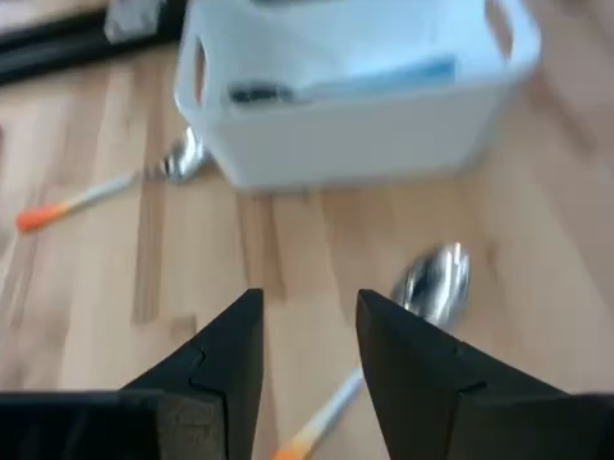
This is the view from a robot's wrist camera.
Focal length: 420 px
Which one's nearer, the orange-handled spoon at [432, 284] or the point at [283, 50]? -> Between the point at [283, 50] and the orange-handled spoon at [432, 284], the nearer to the camera turns out to be the orange-handled spoon at [432, 284].
Depth-wise, the point at [274, 346] or the point at [30, 187]: which comes first? -> The nearer to the camera, of the point at [274, 346] and the point at [30, 187], is the point at [274, 346].
farther from camera: the point at [186, 183] than the point at [193, 378]? Write 1 for yes and 0 for no. -> 1
Is it the point at [227, 248] or the point at [569, 277] that's farther from the camera? -> Of the point at [227, 248] and the point at [569, 277], the one with the larger depth is the point at [227, 248].
